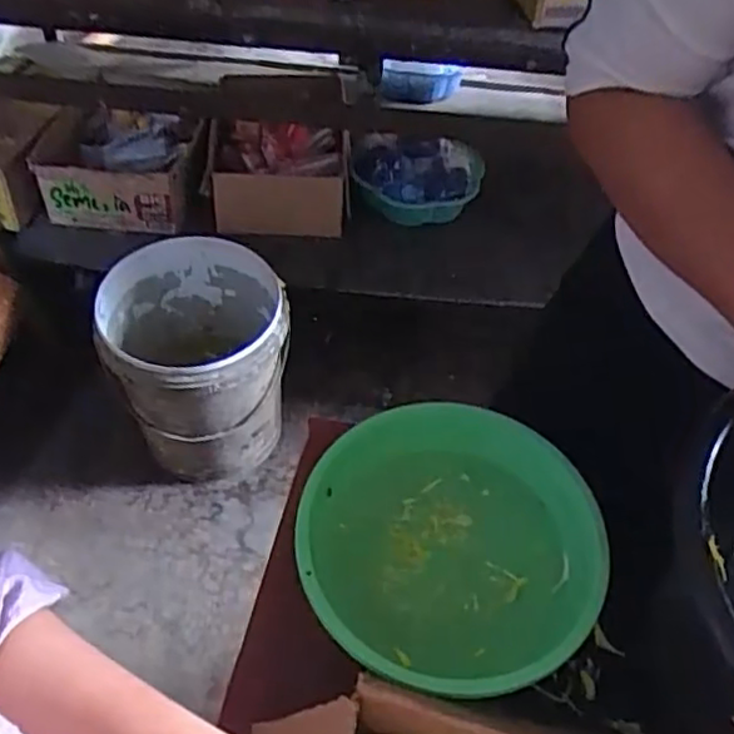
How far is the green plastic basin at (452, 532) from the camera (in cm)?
60.9
